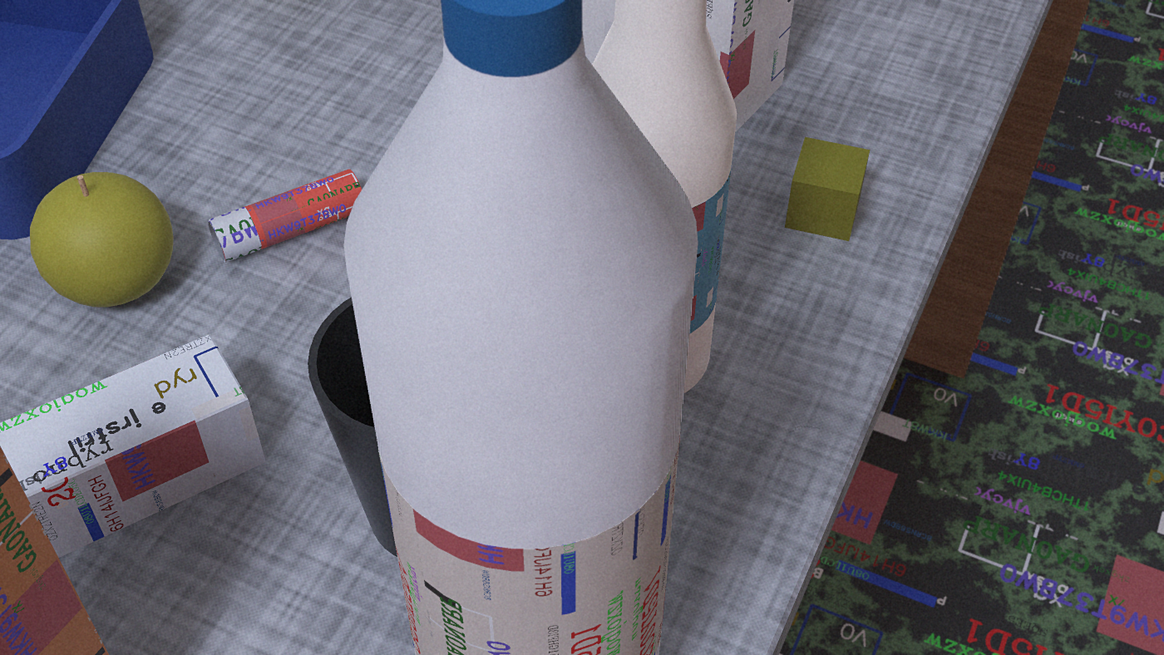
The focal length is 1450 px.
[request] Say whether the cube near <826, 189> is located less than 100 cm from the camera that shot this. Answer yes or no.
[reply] Yes
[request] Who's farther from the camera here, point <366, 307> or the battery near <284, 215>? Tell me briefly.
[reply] The battery near <284, 215> is the more distant one.
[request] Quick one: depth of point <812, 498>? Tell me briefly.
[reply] Point <812, 498> sits about 58.9 cm away.
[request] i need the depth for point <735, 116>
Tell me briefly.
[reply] Estimated at 52.9 cm.
